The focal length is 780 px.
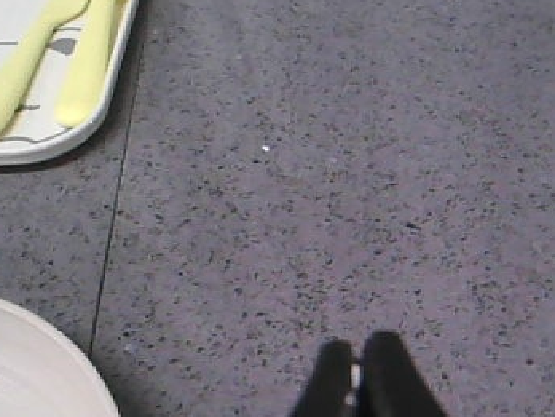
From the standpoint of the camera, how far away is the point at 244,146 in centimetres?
36.8

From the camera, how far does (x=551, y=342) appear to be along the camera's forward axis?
27.8 cm

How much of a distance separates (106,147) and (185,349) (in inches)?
4.80

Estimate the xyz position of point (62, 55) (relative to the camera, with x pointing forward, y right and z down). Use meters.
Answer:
(0.420, -0.111, -0.080)

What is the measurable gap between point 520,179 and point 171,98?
0.175 m

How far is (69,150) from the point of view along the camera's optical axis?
0.376 metres

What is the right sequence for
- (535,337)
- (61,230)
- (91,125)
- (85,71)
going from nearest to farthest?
(535,337) < (61,230) < (91,125) < (85,71)

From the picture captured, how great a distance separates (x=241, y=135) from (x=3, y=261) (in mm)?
115

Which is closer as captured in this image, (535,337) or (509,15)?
(535,337)

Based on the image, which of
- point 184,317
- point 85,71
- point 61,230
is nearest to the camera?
point 184,317

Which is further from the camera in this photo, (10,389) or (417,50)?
(417,50)

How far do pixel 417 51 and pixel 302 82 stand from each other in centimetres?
6.4

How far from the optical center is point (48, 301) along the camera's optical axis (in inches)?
12.50

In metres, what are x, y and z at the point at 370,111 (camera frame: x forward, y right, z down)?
(0.377, 0.045, -0.047)

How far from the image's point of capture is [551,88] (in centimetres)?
37.6

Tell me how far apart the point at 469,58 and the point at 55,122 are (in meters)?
0.208

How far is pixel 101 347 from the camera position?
0.300 metres

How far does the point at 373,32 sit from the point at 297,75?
0.055 meters

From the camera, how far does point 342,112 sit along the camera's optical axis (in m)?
0.378

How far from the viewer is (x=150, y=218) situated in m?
0.341

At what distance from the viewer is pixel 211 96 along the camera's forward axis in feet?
1.297

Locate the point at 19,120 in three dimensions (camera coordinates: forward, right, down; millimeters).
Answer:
(386, -121, -42)
